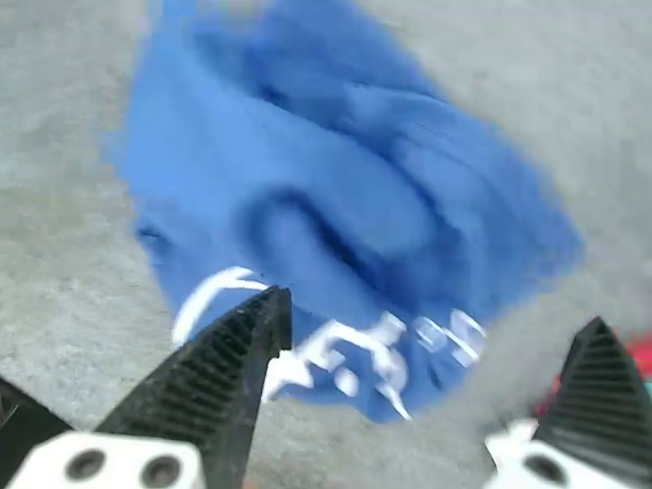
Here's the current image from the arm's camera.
Less than 340 mm between the lens and the surface at [302, 121]? Write 1 for yes and 0 for no. -> 1
Less than 310 mm between the lens and the blue shirt at [336, 214]? Write 1 for yes and 0 for no. -> 1
Tell me how far into the scene the surface at [317, 377] sits, measured from the camera. [millimeters] -> About 249 mm
i need the depth for the surface at [97, 437]
[millimeters] -> About 76 mm
How far from the camera would you say the surface at [506, 50] is (millimeters)? -> About 181 mm
Depth-wise, which is further back, the surface at [406, 114] or the surface at [173, 261]? -> The surface at [173, 261]
Please estimate how far the blue shirt at [336, 214] lies from the surface at [97, 437]. [millimeters] -> About 146 mm
How far do you reckon the surface at [305, 203] is from the surface at [506, 50] (millimeters)? -> About 101 mm
